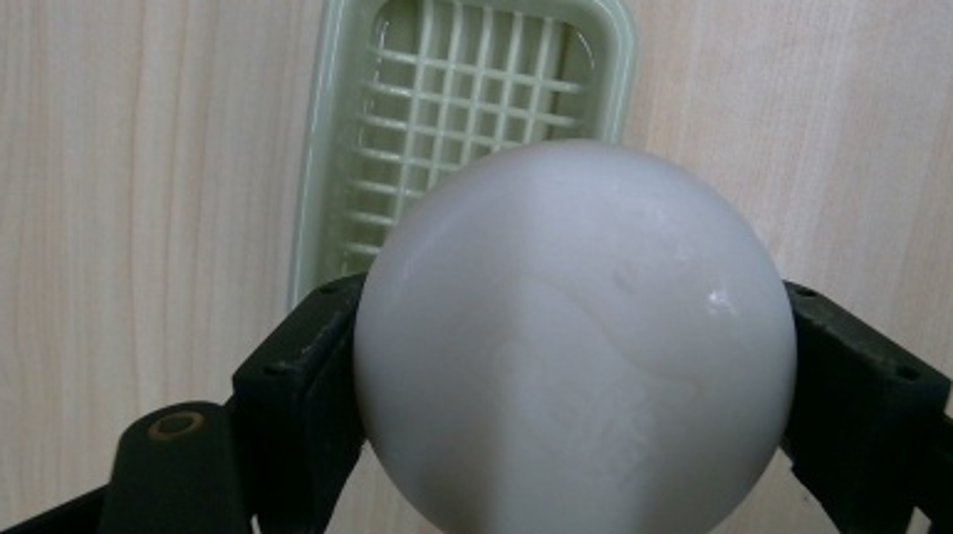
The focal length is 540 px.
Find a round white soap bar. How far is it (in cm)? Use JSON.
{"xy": [575, 342], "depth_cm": 6.8}
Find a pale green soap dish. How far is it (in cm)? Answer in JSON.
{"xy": [474, 65], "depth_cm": 15.7}
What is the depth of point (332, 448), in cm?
7.4
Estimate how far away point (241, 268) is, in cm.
18.9
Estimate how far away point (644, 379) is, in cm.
6.9
